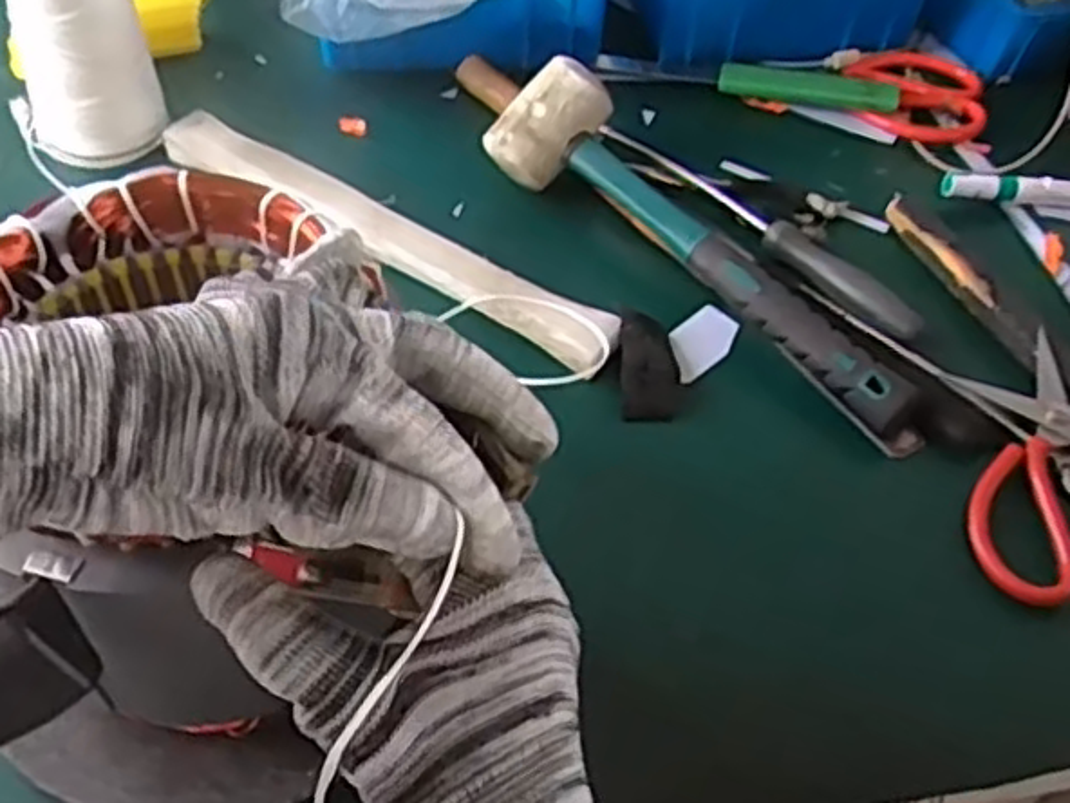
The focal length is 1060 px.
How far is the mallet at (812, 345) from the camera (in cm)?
56.3
